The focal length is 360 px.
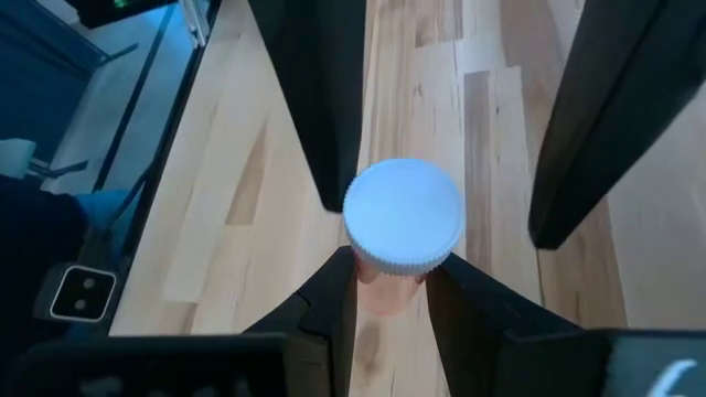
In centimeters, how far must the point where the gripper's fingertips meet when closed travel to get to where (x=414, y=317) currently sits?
14.7

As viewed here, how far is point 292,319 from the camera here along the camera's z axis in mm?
63

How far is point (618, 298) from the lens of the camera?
0.206 m

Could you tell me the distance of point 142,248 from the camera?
35.1cm

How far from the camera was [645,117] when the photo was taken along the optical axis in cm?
5.9

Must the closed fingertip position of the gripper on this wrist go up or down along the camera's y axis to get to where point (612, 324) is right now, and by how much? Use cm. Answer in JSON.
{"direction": "down", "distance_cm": 5.4}

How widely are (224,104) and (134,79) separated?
6.858 feet

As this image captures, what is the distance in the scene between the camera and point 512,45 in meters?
0.298

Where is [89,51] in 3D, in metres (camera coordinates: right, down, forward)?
(-1.667, -0.907, 2.178)

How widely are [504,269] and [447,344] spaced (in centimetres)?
16.7

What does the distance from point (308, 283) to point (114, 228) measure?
1.164 feet

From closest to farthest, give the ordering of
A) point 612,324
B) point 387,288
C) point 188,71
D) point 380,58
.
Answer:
point 387,288
point 612,324
point 380,58
point 188,71

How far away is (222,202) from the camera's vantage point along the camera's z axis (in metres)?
0.339

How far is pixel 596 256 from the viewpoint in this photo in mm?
218

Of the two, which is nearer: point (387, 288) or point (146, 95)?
point (387, 288)

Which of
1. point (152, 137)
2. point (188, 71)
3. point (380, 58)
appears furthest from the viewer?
point (152, 137)

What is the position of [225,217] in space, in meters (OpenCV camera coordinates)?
(-0.125, 0.018, 0.330)

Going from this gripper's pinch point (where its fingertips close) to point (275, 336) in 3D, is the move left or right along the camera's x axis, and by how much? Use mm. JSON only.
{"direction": "left", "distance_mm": 19}

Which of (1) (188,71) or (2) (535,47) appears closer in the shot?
(2) (535,47)

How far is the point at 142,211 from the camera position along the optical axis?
0.371m

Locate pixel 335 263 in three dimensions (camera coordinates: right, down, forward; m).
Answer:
(-0.006, 0.017, 0.092)

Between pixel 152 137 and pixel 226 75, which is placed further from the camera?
pixel 152 137

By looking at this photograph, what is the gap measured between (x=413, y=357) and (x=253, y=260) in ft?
0.500

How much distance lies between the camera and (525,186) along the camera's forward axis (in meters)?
0.249

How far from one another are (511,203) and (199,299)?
26.3 centimetres

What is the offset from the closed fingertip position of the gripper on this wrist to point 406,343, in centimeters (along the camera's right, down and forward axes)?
(2.0, 7.7, 12.7)

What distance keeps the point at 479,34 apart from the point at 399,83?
8.1cm
